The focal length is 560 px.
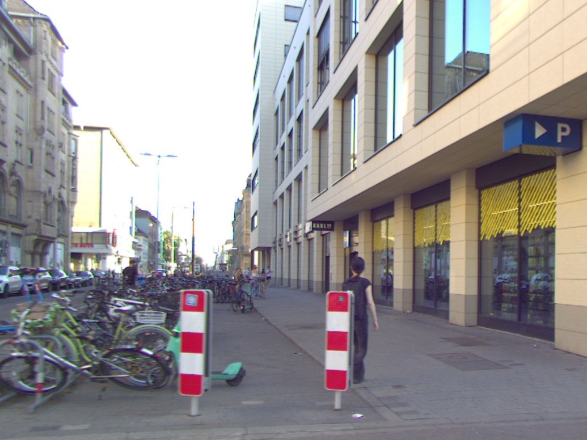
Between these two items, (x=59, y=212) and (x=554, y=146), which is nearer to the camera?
(x=554, y=146)

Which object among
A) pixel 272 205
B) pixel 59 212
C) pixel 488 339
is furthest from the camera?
pixel 59 212

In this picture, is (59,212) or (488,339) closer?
(488,339)

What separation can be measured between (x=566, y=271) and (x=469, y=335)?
2.55 metres

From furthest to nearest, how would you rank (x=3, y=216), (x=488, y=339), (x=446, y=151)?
(x=3, y=216), (x=446, y=151), (x=488, y=339)

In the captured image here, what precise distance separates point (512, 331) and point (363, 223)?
475 inches

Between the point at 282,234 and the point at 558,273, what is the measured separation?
38.9 meters

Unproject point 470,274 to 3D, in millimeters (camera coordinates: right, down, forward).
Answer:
(4346, 1268, 13202)

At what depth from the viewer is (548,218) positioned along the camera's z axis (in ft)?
33.7

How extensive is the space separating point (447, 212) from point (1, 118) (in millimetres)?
43055

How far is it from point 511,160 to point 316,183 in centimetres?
1653

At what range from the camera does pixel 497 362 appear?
7798 millimetres

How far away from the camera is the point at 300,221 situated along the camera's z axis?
1493 inches

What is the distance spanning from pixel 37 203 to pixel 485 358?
55.1 metres

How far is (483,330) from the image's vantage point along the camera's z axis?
11.6 m

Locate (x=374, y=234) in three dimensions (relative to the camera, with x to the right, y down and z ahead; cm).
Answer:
(336, 56, 2255)

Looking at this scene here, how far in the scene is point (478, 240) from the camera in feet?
43.0

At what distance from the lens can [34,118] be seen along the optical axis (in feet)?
186

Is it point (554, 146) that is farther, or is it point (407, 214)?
point (407, 214)

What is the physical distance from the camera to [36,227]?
2206 inches

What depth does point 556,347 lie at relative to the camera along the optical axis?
900cm

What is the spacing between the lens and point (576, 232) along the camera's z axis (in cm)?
881

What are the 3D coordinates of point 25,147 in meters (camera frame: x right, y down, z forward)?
(-24.63, -6.39, 56.62)
